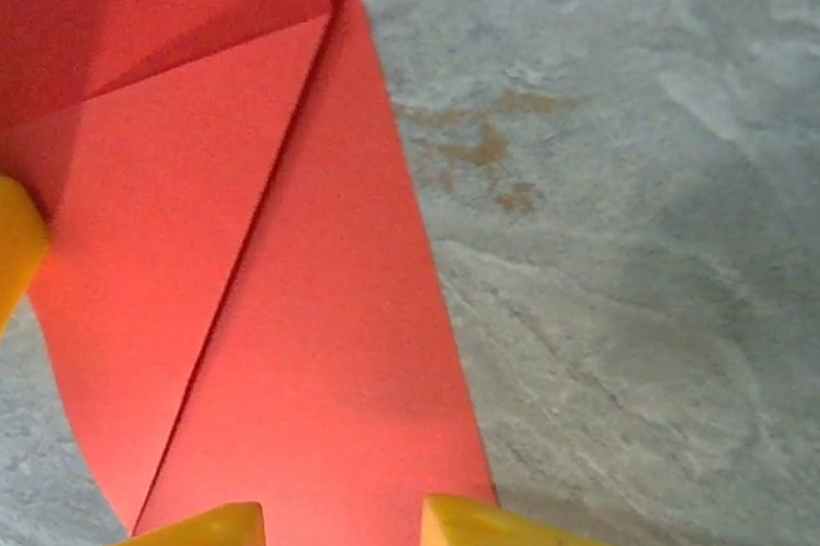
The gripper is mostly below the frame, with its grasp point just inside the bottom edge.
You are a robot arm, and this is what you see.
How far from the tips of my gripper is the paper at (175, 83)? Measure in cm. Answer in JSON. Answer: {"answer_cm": 6.9}
